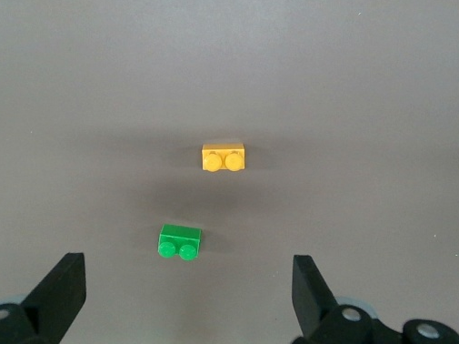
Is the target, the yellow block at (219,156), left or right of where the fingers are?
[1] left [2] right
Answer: 2
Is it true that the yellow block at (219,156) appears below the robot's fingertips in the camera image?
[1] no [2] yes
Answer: 1
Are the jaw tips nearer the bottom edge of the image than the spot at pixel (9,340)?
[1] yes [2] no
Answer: 2
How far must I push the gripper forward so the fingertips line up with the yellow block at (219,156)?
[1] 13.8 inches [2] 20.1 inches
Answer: 1
